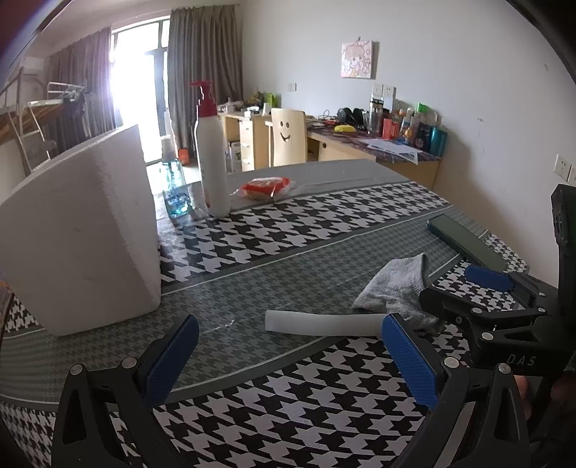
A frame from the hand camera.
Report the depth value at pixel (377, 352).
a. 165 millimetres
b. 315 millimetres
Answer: a
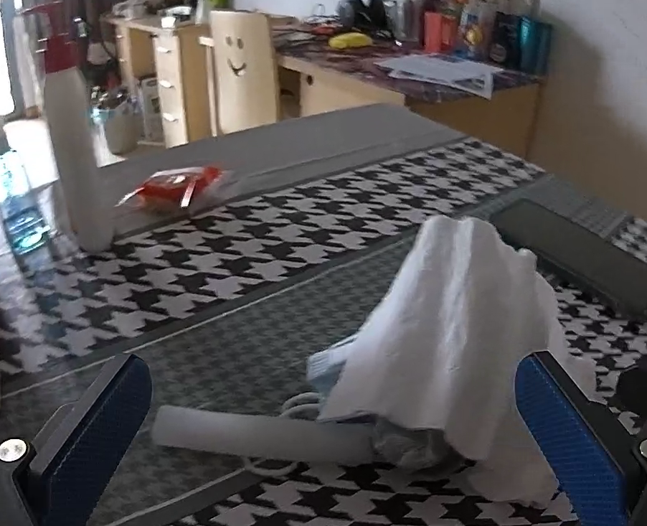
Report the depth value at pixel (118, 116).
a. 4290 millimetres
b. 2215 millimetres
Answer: b
